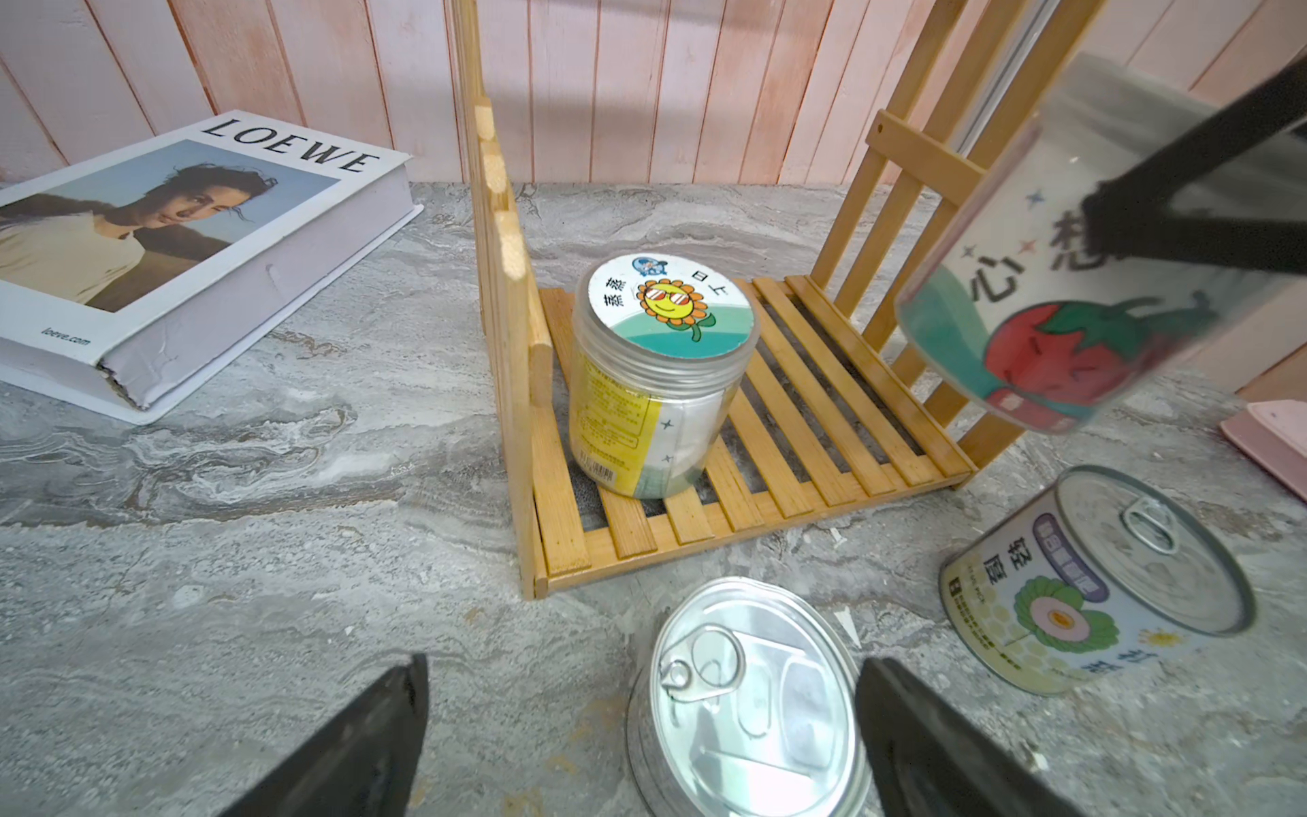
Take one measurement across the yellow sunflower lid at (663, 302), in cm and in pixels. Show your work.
Actual span ≈ 7.4 cm
Edges: (590, 278), (752, 332)
Apparent span = √((752 − 590)² + (332 − 278)²) = 171 px
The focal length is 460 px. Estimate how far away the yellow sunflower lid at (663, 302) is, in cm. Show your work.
Depth = focal length × actual span / apparent span = 460 × 7.4 / 171 = 19.9 cm
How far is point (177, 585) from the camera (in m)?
0.20
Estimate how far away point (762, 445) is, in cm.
27.1
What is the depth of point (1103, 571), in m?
0.18
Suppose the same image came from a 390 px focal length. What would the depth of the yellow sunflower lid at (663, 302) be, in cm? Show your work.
Depth = focal length × actual span / apparent span = 390 × 7.4 / 171 = 16.9 cm
